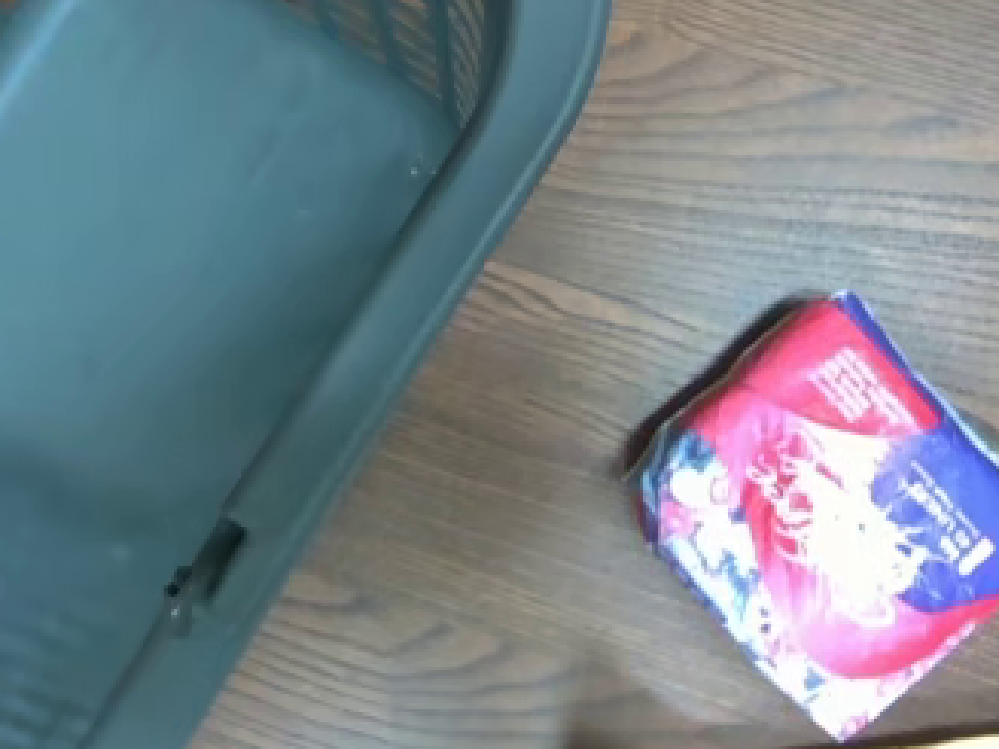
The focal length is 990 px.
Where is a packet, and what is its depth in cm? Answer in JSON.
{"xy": [839, 519], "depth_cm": 37.6}
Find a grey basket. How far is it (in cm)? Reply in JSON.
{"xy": [62, 4], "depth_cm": 45.7}
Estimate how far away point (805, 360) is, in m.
0.389
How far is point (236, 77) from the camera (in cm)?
45.3
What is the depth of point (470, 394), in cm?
45.6
